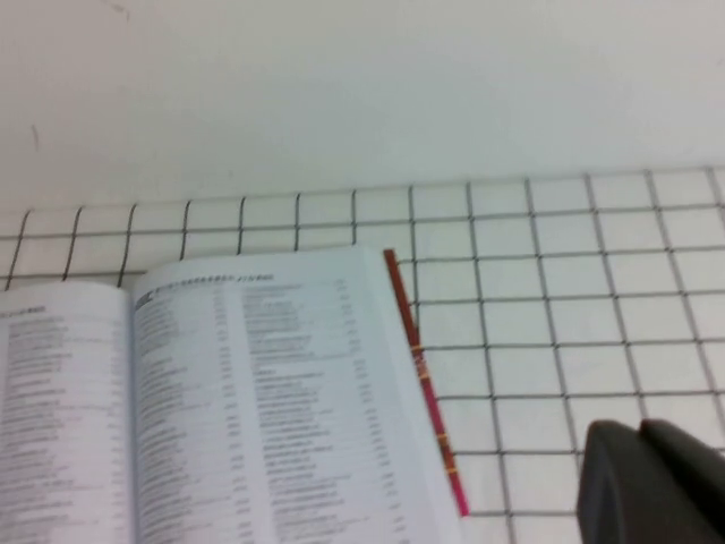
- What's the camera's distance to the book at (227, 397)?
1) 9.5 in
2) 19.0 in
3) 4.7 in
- 2
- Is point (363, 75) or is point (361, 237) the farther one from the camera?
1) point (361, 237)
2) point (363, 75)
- 1
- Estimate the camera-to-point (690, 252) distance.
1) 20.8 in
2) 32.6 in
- 1
